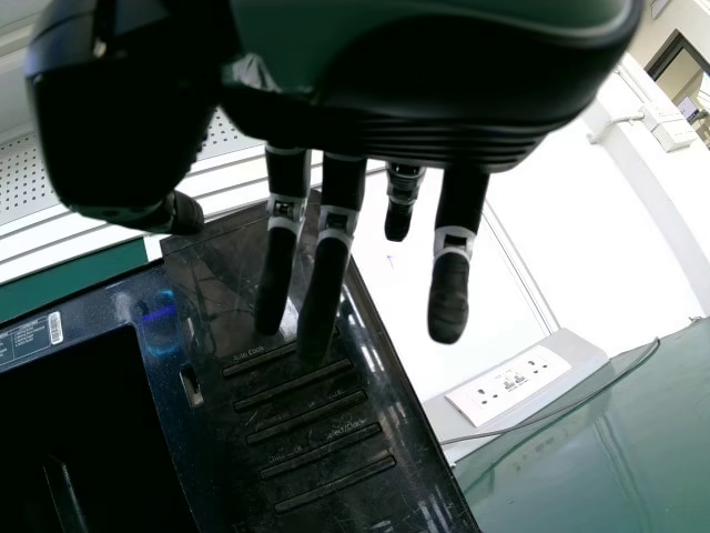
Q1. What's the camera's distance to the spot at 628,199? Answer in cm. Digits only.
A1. 88.7

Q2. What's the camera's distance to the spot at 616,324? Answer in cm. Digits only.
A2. 72.0

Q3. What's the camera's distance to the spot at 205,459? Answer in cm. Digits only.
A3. 19.4

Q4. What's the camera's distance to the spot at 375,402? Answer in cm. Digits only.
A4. 18.8

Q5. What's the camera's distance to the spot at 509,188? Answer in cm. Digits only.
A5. 86.1

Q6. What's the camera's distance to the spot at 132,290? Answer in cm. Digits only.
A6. 23.5

